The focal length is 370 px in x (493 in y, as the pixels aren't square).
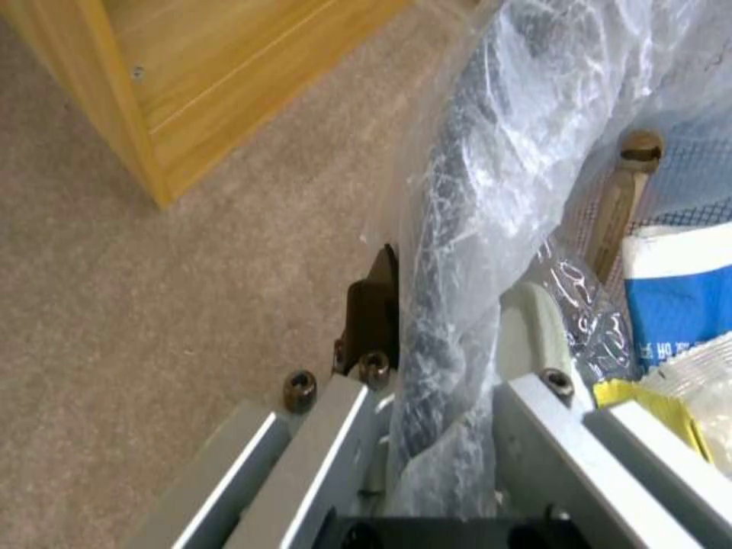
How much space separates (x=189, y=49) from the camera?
45.6 cm

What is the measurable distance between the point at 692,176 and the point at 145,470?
0.451 meters

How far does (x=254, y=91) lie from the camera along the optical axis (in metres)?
0.500

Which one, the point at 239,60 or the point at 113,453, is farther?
the point at 239,60

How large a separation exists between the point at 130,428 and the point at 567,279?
1.315 ft

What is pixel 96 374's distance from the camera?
38.5 centimetres

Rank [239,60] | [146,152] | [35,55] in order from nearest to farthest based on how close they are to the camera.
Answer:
1. [146,152]
2. [239,60]
3. [35,55]

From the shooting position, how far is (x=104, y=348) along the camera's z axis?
1.300 ft

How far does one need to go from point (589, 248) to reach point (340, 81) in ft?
1.615

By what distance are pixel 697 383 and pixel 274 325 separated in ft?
1.210

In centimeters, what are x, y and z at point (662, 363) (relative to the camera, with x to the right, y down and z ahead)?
(14.7, 3.1, 18.0)

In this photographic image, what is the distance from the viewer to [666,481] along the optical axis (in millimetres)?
69

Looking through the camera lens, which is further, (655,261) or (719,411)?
(655,261)

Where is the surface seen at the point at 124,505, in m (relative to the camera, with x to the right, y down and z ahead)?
(-0.223, 0.160, 0.343)

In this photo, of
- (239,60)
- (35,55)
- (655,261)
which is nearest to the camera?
(655,261)

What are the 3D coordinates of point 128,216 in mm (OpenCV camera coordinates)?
(-292, -57, 458)

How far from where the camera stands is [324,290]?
0.459 metres

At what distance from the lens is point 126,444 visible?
0.364m

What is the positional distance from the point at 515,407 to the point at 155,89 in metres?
0.470

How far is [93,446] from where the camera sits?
1.179ft

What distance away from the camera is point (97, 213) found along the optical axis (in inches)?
17.91

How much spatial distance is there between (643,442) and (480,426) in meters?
0.033

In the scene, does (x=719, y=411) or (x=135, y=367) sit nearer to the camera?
(x=719, y=411)
